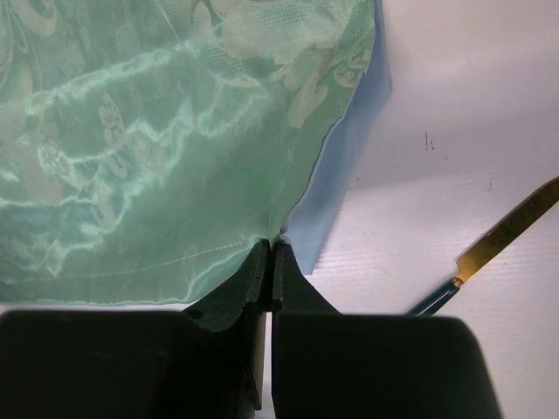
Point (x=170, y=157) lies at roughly 30.9 centimeters from the camera.
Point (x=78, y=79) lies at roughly 31.2 centimeters from the camera.
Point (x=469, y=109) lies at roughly 23.1 centimeters from the camera.
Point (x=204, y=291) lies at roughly 34.1 centimeters from the camera.
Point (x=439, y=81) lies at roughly 23.1 centimeters from the camera.
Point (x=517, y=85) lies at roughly 21.9 centimeters from the camera.
